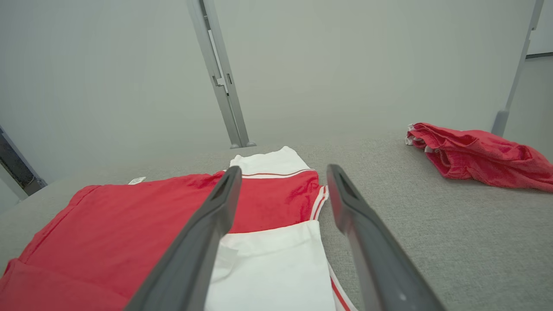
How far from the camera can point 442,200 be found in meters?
0.259

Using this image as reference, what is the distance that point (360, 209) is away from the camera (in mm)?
80

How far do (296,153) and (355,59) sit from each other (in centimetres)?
46.5

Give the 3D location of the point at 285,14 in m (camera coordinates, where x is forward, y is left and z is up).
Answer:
(0.641, -0.031, 0.420)

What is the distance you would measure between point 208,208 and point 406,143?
1.349 ft

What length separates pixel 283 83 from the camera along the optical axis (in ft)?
2.422

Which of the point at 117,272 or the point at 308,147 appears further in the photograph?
the point at 308,147

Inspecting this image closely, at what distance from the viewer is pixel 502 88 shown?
2.328 ft

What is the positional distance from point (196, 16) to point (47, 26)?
531 mm

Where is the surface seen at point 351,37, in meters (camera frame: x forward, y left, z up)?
(0.662, -0.240, 0.363)

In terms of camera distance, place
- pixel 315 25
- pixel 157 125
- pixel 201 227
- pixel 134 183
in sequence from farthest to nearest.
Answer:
1. pixel 157 125
2. pixel 315 25
3. pixel 134 183
4. pixel 201 227

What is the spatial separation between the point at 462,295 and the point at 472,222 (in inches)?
3.64

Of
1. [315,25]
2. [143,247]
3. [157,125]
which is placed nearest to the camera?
[143,247]

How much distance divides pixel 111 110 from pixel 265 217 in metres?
0.861

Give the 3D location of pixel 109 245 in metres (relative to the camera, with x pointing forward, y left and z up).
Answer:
(0.278, 0.223, -0.125)

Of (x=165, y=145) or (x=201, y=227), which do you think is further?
(x=165, y=145)

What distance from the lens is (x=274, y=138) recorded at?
83.8 centimetres

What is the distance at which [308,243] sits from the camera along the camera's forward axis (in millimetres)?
215

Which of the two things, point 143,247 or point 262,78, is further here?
point 262,78

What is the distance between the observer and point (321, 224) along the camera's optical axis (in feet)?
0.838

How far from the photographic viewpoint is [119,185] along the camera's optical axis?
41.3cm

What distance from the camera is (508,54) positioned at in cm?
65.8

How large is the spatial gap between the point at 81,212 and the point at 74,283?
0.156 meters
